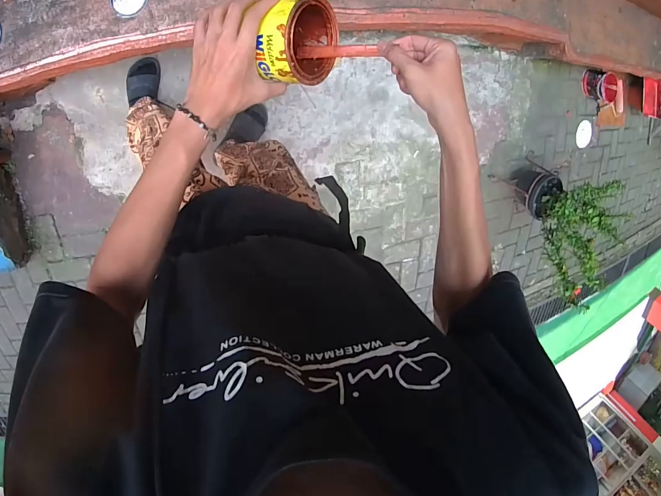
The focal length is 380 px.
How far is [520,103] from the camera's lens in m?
1.713

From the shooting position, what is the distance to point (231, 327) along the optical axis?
0.934ft

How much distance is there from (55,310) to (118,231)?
0.120 metres

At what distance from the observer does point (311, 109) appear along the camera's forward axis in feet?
4.555

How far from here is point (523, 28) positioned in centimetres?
107.6

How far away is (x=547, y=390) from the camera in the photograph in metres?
0.244

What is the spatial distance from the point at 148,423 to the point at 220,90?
1.098ft

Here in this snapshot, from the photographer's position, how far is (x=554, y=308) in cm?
301.0

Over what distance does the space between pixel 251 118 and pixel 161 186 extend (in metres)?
0.983

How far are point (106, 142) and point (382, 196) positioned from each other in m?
1.142

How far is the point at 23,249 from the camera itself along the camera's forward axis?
1140 millimetres

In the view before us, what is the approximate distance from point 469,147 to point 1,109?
143.6 cm

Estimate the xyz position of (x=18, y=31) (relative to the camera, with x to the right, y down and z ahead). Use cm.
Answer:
(-78.7, -53.8, 60.8)

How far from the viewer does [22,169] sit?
41.65 inches

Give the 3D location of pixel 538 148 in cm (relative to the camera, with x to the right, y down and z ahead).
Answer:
(119.6, -51.5, 187.9)

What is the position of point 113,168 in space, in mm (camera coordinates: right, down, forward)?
(-779, -277, 1197)

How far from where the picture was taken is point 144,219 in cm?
36.2
